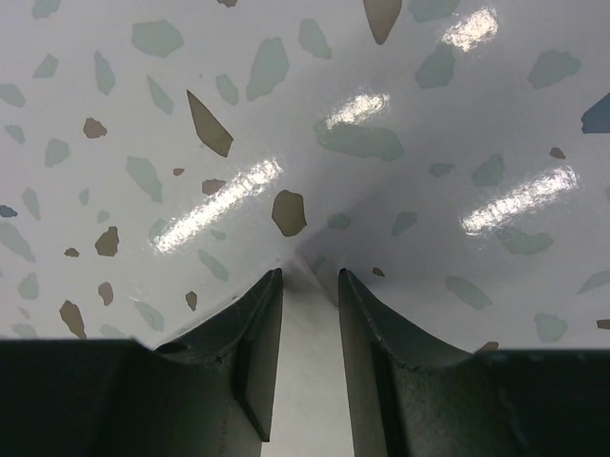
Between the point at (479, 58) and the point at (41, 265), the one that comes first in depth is the point at (479, 58).
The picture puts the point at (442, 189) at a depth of one hundred thirty-two millimetres.
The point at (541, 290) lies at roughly one hundred thirty-seven millimetres from the camera.
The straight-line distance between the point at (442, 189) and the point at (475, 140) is nineteen millimetres.
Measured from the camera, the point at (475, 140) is one hundred twenty-four millimetres away.
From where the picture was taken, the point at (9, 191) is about one hundred seventy-eight millimetres away.
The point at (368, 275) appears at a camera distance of one hundred fifty-one millimetres.
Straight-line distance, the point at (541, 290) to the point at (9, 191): two hundred thirty-seven millimetres.
